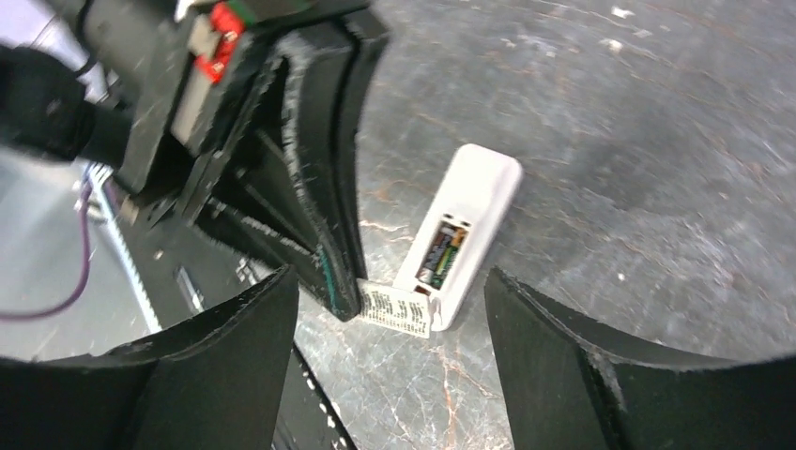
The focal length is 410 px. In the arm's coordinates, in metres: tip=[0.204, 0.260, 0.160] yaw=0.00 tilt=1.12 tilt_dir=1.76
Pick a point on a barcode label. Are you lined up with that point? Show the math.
Barcode label: at (393, 308)
Spot straight below the gripper: (468, 287)
Gap right in the image ≈ -0.010 m
Gap up in the image ≈ -0.014 m
Image right, in the arm's axes = (cos(yaw), sin(yaw)) = (cos(0.00), sin(0.00)) = (1.000, 0.000)
Image up, in the arm's axes = (-sin(yaw), cos(yaw)) = (0.000, 1.000)
Move = gap right × image right + gap up × image up = -0.010 × (1.000, 0.000) + (-0.014) × (0.000, 1.000) = (-0.010, -0.014) m
Goal = tip + move = (0.204, 0.260) + (-0.010, -0.014) = (0.194, 0.246) m
Distance to move = √((-0.010)² + (-0.014)²) = 0.017 m
Lined up (within 0.02 m)? 0.017 < 0.02, so yes
